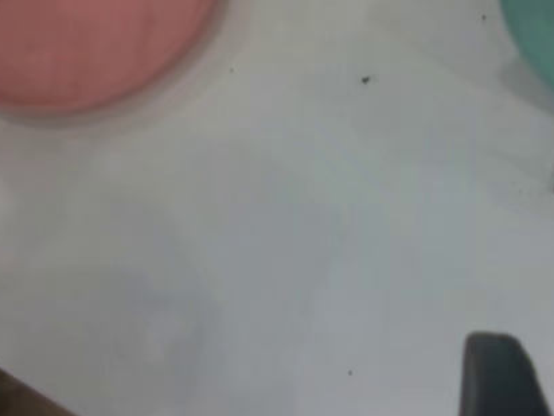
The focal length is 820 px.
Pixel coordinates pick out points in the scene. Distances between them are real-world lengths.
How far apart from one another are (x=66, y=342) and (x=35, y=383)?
0.026 meters

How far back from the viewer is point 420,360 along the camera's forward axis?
414mm

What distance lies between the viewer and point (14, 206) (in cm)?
50.0

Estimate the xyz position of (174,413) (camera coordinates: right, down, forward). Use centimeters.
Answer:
(-5.3, 10.7, 43.0)

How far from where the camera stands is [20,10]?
0.554 metres

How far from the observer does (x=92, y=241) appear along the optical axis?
1.573ft

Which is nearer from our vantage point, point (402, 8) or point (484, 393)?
point (484, 393)

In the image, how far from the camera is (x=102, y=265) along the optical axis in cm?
47.2

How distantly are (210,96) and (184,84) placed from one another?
0.020 metres

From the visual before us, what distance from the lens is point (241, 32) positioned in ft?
1.690

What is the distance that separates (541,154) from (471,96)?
53 mm

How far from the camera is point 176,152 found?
19.34 inches

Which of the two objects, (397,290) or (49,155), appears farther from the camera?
(49,155)

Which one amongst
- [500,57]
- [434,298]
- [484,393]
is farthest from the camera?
[500,57]

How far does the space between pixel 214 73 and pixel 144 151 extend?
6.5 centimetres

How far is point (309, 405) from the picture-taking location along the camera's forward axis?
1.368 ft

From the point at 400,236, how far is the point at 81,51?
0.241 m

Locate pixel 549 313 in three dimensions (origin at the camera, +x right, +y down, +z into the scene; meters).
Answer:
(0.137, 0.053, 0.410)

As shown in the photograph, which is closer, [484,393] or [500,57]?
[484,393]

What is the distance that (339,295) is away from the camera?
0.436 m

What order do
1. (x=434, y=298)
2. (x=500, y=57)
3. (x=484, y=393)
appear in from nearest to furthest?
(x=484, y=393) → (x=434, y=298) → (x=500, y=57)

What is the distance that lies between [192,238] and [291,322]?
0.077m

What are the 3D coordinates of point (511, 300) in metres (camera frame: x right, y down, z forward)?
(0.120, 0.047, 0.416)
